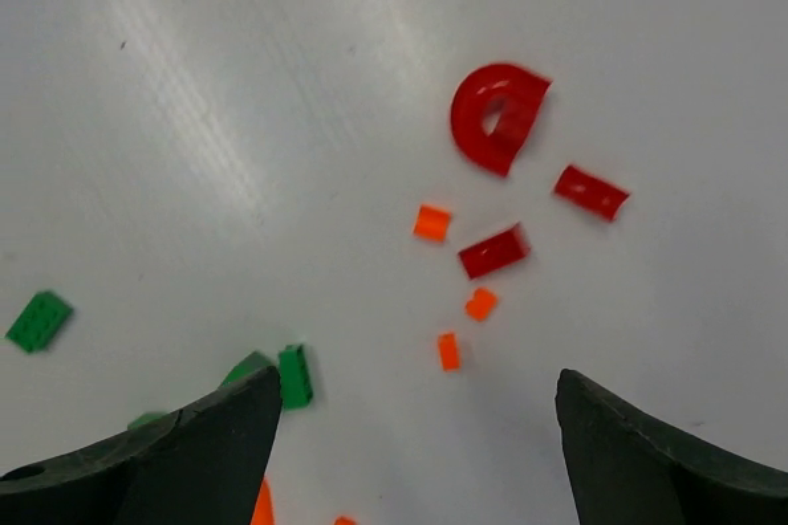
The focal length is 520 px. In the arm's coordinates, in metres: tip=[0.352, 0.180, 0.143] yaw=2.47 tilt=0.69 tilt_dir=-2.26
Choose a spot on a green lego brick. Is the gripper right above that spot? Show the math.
Green lego brick: pixel (45, 314)
Going straight down, the gripper lands at: (424, 305)
Error right in the picture ≈ -0.198 m
Error up in the picture ≈ -0.003 m
Picture right, in the arm's axes = (cos(yaw), sin(yaw)) = (cos(2.47), sin(2.47)) = (-0.783, 0.622)
Picture up, in the arm's axes = (-sin(yaw), cos(yaw)) = (-0.622, -0.783)
Move = error right × picture right + error up × picture up = -0.198 × (-0.783, 0.622) + (-0.003) × (-0.622, -0.783) = (0.157, -0.121) m
Target = tip + move = (0.352, 0.180) + (0.157, -0.121) = (0.509, 0.059) m
Distance to move = √(0.157² + (-0.121)²) = 0.198 m
Lined up (within 0.02 m)? 0.198 ≥ 0.02, so no
